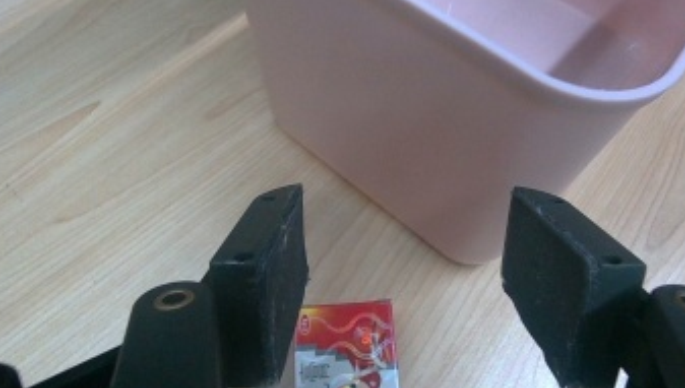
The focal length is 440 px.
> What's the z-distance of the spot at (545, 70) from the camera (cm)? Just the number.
27.2
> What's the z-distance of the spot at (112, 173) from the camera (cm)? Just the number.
23.7
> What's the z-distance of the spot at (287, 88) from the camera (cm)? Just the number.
19.9
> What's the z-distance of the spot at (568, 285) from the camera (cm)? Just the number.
7.6
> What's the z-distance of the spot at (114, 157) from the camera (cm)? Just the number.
24.2
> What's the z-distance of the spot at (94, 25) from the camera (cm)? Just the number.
29.1
